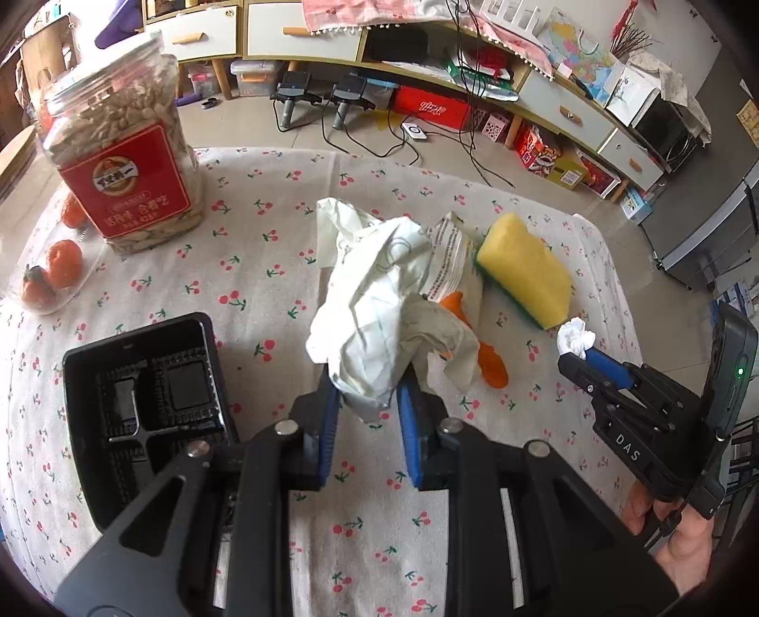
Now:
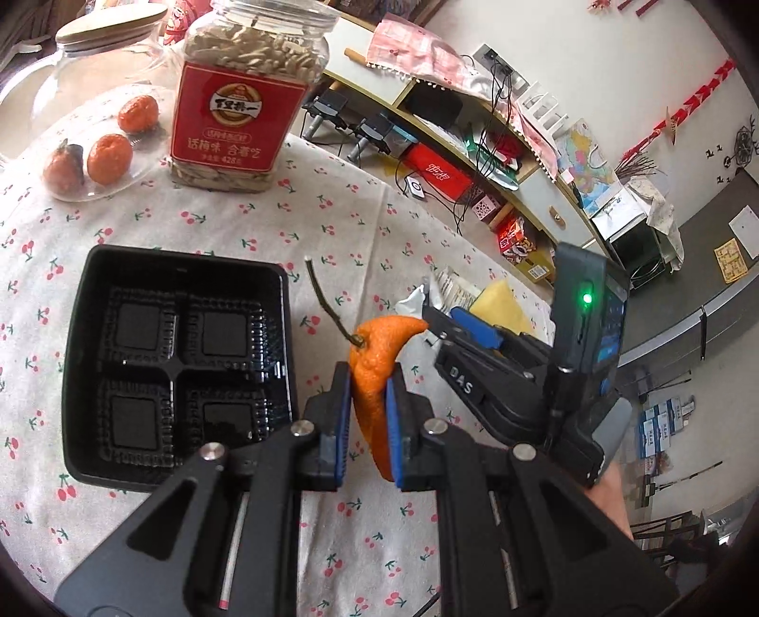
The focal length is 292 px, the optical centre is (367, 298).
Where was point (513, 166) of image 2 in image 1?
[505, 77]
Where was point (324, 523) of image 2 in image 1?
[321, 546]
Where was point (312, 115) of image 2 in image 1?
[282, 102]
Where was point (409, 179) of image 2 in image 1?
[405, 125]
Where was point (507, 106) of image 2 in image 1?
[472, 18]
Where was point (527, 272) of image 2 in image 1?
[560, 180]
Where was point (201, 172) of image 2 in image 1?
[134, 238]
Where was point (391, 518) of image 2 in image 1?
[402, 531]
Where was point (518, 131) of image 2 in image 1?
[494, 39]
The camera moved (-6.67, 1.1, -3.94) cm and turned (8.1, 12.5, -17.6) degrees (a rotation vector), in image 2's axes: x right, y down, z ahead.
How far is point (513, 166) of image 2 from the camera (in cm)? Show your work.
In image 1: (505, 77)
Lens distortion: too large to triangulate
Depth by eye ≈ 92.4 cm
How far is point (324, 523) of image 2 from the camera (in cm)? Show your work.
In image 1: (321, 546)
Lens distortion: too large to triangulate
Depth by eye ≈ 12.6 cm
